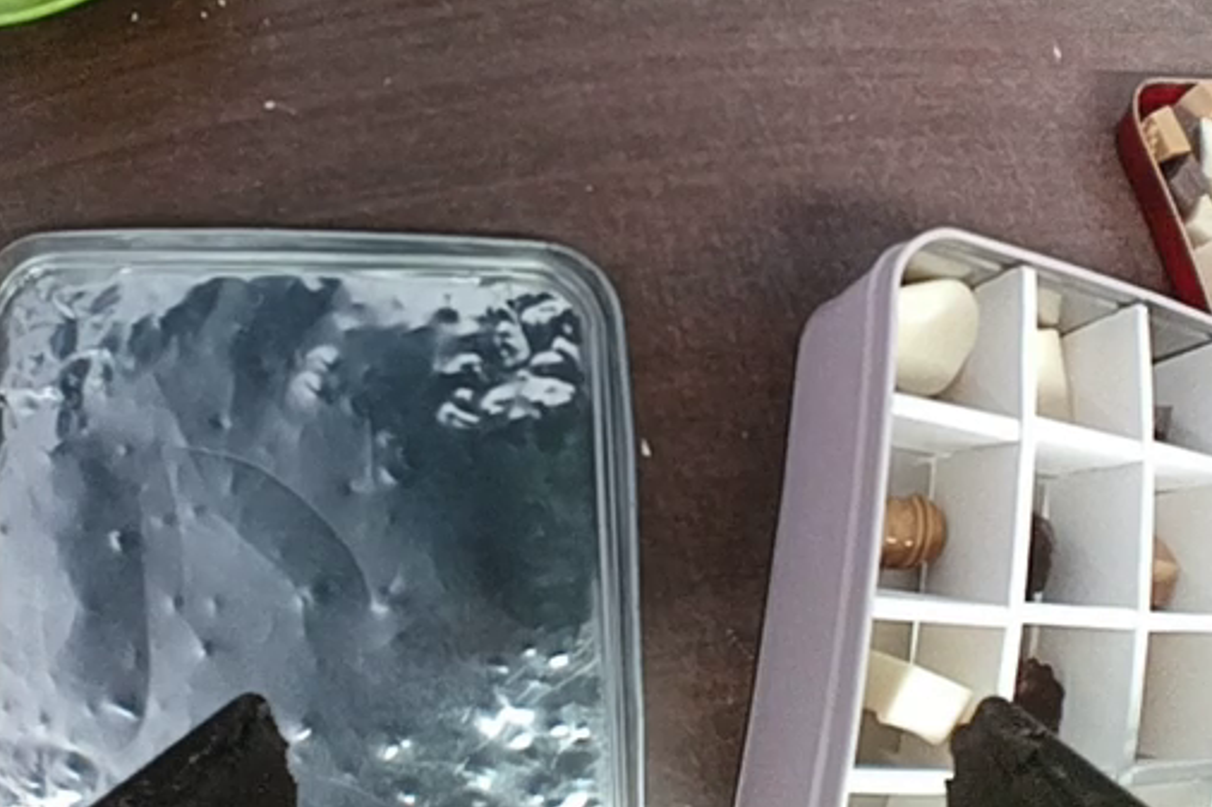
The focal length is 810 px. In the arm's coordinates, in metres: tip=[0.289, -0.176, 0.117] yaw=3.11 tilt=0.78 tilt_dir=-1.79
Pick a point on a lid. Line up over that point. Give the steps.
Lid: pixel (312, 470)
Where the gripper would land: (542, 683)
Offset right in the image ≈ -0.062 m
Offset up in the image ≈ 0.052 m
Image right, in the arm's axes = (cos(yaw), sin(yaw)) = (cos(3.11), sin(3.11)) = (-1.000, 0.032)
Image up, in the arm's axes = (-sin(yaw), cos(yaw)) = (-0.032, -1.000)
Move = offset right × image right + offset up × image up = -0.062 × (-1.000, 0.032) + 0.052 × (-0.032, -1.000) = (0.060, -0.054) m
Goal = tip + move = (0.289, -0.176) + (0.060, -0.054) = (0.349, -0.230) m
Length of the move = √(0.060² + (-0.054)²) = 0.081 m
Already lined up (within 0.02 m)? 0.081 ≥ 0.02, so no
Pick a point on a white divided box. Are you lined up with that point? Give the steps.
White divided box: pixel (1191, 695)
Where the gripper would land: (542, 683)
Offset right in the image ≈ 0.189 m
Offset up in the image ≈ -0.020 m
Image right, in the arm's axes = (cos(yaw), sin(yaw)) = (cos(3.11), sin(3.11)) = (-1.000, 0.032)
Image up, in the arm's axes = (-sin(yaw), cos(yaw)) = (-0.032, -1.000)
Move = offset right × image right + offset up × image up = 0.189 × (-1.000, 0.032) + (-0.020) × (-0.032, -1.000) = (-0.188, 0.026) m
Goal = tip + move = (0.289, -0.176) + (-0.188, 0.026) = (0.101, -0.150) m
Length of the move = √((-0.188)² + 0.026²) = 0.190 m
Lined up (within 0.02 m)? 0.190 ≥ 0.02, so no
